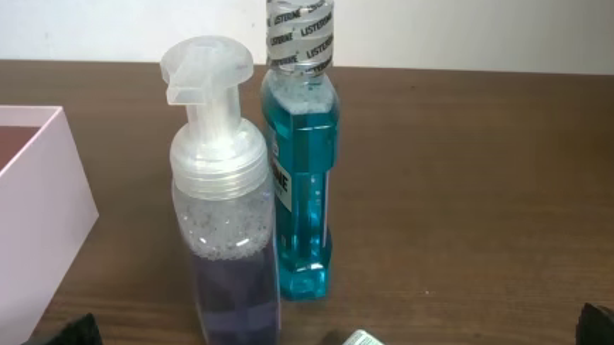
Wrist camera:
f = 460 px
Q1. If grasping right here misses the foam pump bottle near (222, 195), was the gripper too far to the left or right in the camera view?
1) left 2) right
A1. 2

Q2. If the items were listed from top to bottom as they appear in the image, would the foam pump bottle near (222, 195) come after the teal mouthwash bottle near (299, 89)?
1) no 2) yes
A2. 2

Q3. Which is safer from a crop that removes the bottom part of the photo, the teal mouthwash bottle near (299, 89) or the foam pump bottle near (222, 195)?
1) the teal mouthwash bottle 2) the foam pump bottle
A3. 1

